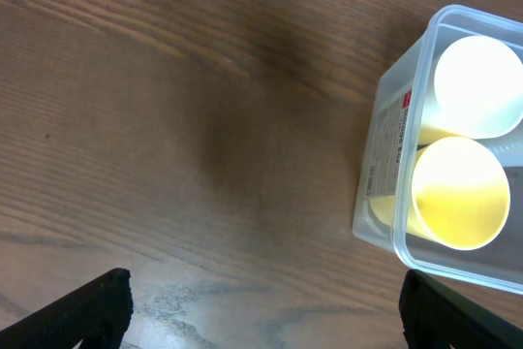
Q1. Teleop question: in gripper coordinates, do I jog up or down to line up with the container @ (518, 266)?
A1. down

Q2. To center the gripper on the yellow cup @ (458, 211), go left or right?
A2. right

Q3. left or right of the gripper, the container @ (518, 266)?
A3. right

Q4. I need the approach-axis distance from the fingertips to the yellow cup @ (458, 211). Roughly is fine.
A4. approx. 0.14m

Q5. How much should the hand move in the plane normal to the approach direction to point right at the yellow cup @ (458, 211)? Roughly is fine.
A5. 0.15m to the right / 0.06m down

